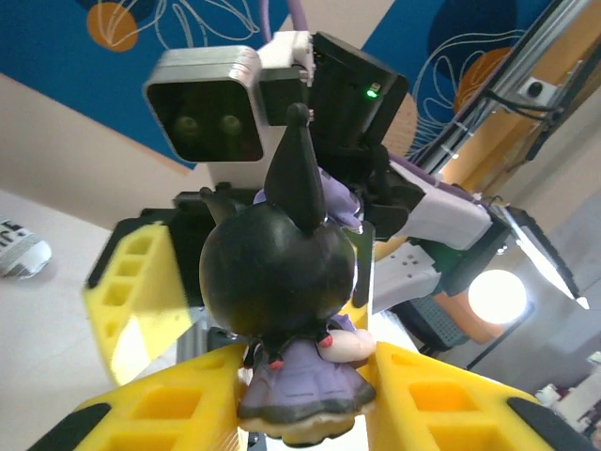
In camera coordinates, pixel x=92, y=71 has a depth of 518 millimetres.
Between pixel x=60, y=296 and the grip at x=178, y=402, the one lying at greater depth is pixel x=60, y=296.
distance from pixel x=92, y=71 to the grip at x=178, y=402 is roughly 580 millimetres
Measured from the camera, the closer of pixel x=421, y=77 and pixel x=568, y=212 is pixel x=421, y=77.
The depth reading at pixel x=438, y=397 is 71 millimetres.
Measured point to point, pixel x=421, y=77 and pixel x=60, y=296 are 627 millimetres apart.
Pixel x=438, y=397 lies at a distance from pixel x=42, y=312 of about 461 millimetres.
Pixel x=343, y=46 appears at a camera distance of 210 millimetres.
